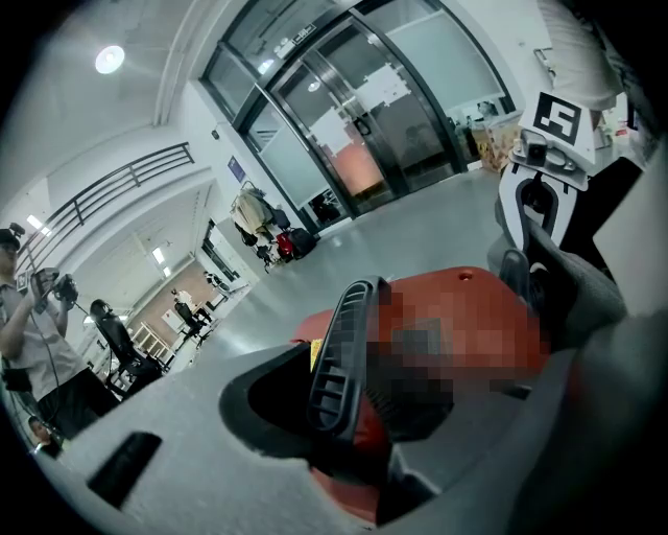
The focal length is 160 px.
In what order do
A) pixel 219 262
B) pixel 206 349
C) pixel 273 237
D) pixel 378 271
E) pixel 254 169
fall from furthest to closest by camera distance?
pixel 219 262 → pixel 273 237 → pixel 254 169 → pixel 206 349 → pixel 378 271

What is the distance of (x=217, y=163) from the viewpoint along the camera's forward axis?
2.46m

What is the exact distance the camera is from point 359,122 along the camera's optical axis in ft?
5.30

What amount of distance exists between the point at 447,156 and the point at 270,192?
2.77 meters

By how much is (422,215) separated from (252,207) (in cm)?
239.1

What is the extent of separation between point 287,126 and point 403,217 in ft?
7.49

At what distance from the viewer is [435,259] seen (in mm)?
779

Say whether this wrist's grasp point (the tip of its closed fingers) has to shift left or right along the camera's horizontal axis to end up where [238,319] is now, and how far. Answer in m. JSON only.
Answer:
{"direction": "left", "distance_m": 1.379}

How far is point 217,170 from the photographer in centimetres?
257.8

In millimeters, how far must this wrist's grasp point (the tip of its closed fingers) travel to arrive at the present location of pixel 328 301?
988

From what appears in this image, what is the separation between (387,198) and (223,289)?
7370 mm

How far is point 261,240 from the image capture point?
3.22m

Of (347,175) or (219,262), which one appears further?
(219,262)

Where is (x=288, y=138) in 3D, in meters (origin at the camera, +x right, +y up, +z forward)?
(-0.736, 2.068, 2.078)

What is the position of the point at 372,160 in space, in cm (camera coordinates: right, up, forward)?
(51.9, 145.6, 189.3)

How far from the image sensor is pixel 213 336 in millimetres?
2083

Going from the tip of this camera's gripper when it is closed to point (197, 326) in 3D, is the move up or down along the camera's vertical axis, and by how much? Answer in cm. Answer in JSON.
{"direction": "down", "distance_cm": 141.9}

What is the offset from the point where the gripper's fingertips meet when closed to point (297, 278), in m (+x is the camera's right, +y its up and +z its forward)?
(-0.446, -0.093, 1.757)

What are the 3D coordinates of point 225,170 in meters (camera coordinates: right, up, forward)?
(-2.166, 1.915, 2.499)

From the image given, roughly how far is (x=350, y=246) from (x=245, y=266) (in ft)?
9.76

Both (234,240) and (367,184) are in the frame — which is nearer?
(367,184)

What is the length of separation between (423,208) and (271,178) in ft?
8.57

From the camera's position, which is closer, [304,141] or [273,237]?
[304,141]

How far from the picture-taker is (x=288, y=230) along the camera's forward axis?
2652 mm

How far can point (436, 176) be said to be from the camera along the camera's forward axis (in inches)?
65.83

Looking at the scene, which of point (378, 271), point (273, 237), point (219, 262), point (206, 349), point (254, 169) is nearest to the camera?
point (378, 271)

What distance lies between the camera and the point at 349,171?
2114 mm
